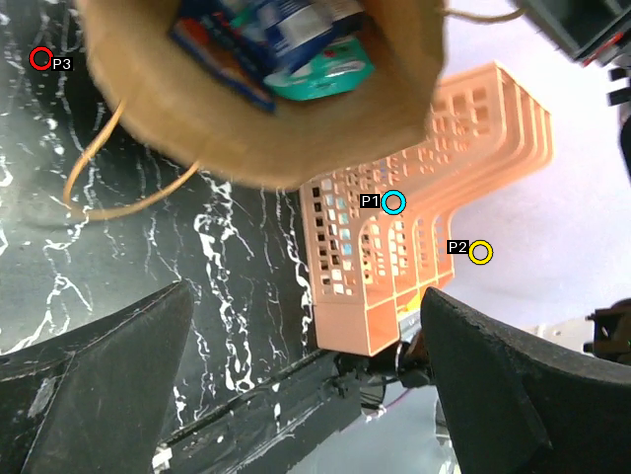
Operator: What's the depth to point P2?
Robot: 800 mm
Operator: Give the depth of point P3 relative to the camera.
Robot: 317 mm
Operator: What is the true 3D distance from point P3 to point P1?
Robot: 372 mm
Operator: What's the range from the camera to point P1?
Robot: 465 mm
